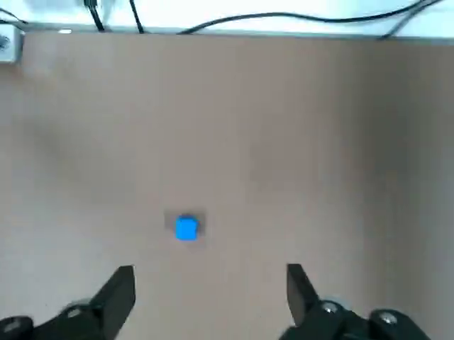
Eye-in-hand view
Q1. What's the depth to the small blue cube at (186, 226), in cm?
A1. About 30.4 cm from the camera.

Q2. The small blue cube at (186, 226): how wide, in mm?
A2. Maybe 23 mm.

